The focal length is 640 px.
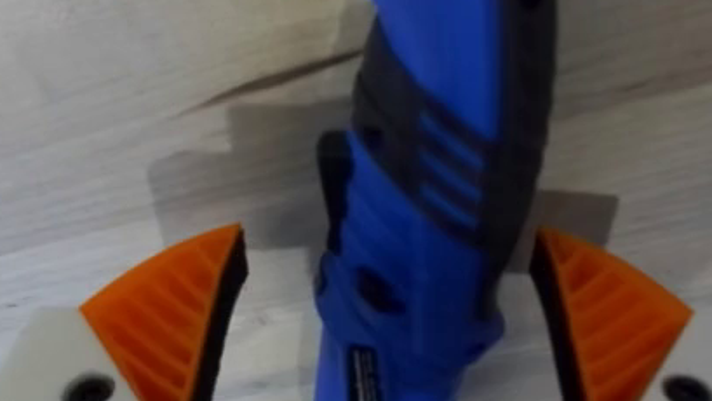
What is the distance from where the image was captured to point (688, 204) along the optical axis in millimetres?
164

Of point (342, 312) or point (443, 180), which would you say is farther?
point (342, 312)

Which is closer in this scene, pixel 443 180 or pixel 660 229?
pixel 443 180

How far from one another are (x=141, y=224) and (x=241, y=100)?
0.05 metres

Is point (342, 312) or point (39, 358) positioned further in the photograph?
point (342, 312)

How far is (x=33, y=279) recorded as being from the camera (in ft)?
0.62

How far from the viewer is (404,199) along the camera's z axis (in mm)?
122

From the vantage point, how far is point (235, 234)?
174 millimetres

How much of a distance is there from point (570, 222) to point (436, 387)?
0.06 meters

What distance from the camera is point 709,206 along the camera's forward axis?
164 mm

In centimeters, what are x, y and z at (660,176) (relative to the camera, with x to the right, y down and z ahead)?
(7.7, -0.6, 16.0)

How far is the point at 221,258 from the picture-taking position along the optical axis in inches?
6.44

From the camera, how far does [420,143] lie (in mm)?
129

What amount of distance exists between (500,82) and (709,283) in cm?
9.4

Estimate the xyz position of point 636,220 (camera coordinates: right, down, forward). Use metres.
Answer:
(0.075, 0.005, 0.169)

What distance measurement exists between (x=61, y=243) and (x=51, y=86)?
0.05 meters

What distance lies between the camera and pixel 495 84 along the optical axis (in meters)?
0.14

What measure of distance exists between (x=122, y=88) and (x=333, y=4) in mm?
55

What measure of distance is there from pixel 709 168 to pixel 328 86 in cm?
9.8

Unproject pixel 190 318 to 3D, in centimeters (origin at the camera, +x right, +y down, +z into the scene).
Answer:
(-3.7, 2.6, 14.2)

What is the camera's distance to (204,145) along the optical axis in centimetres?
15.9
